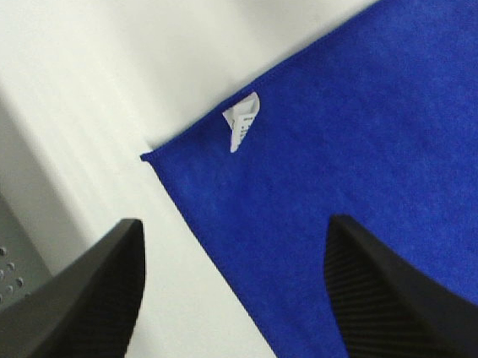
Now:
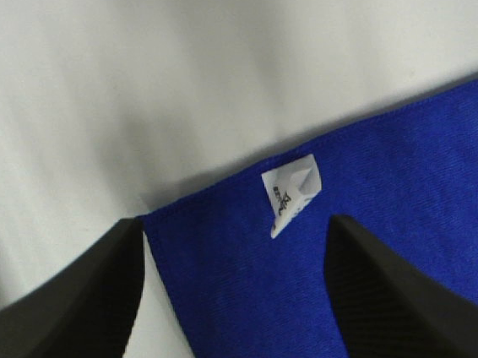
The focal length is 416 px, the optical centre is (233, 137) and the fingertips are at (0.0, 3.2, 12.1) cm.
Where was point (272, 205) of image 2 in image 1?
[232, 132]
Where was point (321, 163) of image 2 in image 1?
[263, 96]
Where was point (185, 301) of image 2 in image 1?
[190, 213]
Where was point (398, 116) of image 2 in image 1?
[311, 51]
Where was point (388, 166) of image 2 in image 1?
[314, 90]
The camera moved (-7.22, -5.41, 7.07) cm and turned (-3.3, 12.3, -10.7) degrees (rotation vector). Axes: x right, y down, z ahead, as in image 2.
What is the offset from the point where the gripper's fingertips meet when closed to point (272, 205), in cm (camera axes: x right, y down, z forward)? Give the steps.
In image 1: (232, 132)
Lens distortion: small
With the camera's turn undone = (232, 132) rotated by (3.3, -12.3, 10.7) degrees = (145, 99)
Disparity in x = 145 - 272 = -127 px
Pixels from centre = 145 - 233 = -88 px
Depth = (focal length * move right - pixels from centre * move ahead) / disparity = (416 * (-7.22) - (-88) * 7.07) / (-127) = (-3003.52 - (-622.16)) / (-127) = -2381.36 / (-127) = 18.8 cm
Right of the camera = (x - centre x) * depth / focal length = (272 - 233) * 18.8 / 416 = 1.8 cm
Down from the camera = (y - centre y) * depth / focal length = (205 - 137) * 18.8 / 416 = 3.1 cm
Offset = (right, down, depth) - fingertips = (1.8, 3.1, 18.8) - (0.0, 3.2, 12.1) = (1.8, -0.1, 6.7) cm
Would the fingertips close on that exact spot? no
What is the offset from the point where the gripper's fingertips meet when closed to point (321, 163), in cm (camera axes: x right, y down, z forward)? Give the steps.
In image 1: (263, 96)
Lens distortion: small
With the camera's turn undone = (263, 96) rotated by (3.3, -12.3, 10.7) degrees = (183, 69)
Disparity in x = 183 - 321 = -138 px
Pixels from centre = 183 - 233 = -50 px
Depth = (focal length * move right - pixels from centre * move ahead) / disparity = (416 * (-7.22) - (-50) * 7.07) / (-138) = (-3003.52 - (-353.5)) / (-138) = -2650.02 / (-138) = 19.2 cm
Right of the camera = (x - centre x) * depth / focal length = (321 - 233) * 19.2 / 416 = 4.1 cm
Down from the camera = (y - centre y) * depth / focal length = (163 - 137) * 19.2 / 416 = 1.2 cm
Offset = (right, down, depth) - fingertips = (4.1, 1.2, 19.2) - (0.0, 3.2, 12.1) = (4.1, -2.0, 7.1) cm
Would the fingertips close on that exact spot? no
